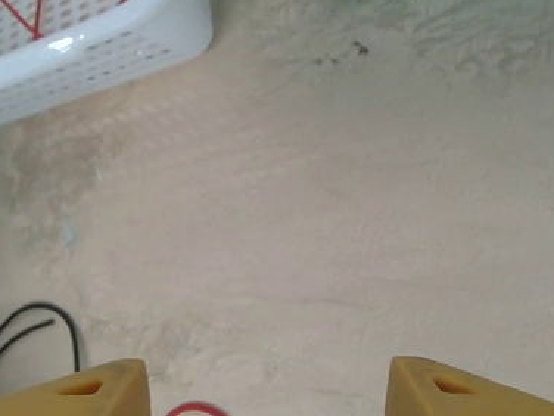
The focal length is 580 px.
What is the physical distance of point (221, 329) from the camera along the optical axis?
32.1 cm

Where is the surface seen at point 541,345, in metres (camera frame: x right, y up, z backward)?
(0.118, -0.061, -0.264)

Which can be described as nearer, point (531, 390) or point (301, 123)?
point (531, 390)

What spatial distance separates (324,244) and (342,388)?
0.072 metres

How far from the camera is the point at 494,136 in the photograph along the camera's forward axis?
0.289 metres

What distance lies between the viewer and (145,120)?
0.368m

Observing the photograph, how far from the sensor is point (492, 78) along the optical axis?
295 millimetres

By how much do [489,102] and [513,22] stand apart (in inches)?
1.75

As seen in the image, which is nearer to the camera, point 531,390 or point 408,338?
point 531,390

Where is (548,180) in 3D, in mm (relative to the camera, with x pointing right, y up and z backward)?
(128, 13, -276)

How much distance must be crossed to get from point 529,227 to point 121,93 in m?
0.260

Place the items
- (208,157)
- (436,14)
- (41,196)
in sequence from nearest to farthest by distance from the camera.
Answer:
1. (436,14)
2. (208,157)
3. (41,196)

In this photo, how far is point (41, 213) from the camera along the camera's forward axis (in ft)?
1.260

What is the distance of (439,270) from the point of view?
286 millimetres

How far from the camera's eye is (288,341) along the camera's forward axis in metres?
0.307

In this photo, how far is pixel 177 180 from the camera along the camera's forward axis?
350 mm

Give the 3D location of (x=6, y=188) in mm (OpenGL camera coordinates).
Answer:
(-189, 14, -401)

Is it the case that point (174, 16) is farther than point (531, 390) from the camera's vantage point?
Yes

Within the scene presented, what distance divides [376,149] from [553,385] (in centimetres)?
13.7

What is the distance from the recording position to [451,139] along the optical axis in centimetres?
29.6

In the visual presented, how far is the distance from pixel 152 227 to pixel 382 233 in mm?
139

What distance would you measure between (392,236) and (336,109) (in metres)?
0.078

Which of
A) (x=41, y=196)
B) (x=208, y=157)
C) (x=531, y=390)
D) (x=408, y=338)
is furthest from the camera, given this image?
(x=41, y=196)
